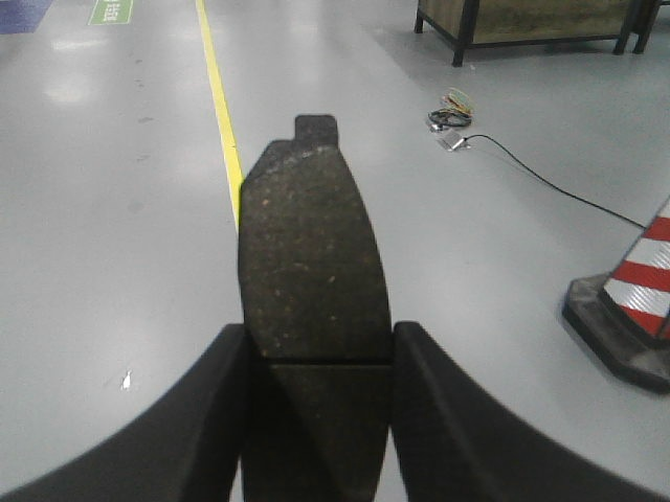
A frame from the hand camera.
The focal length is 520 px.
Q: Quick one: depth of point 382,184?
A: 1.97 m.
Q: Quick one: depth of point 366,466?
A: 0.13 m.
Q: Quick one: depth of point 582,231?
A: 1.76 m.
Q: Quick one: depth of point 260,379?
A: 0.12 m.
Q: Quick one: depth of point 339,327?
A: 0.12 m.
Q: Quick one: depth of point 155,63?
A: 2.89 m.
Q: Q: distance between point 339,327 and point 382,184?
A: 1.87 m.
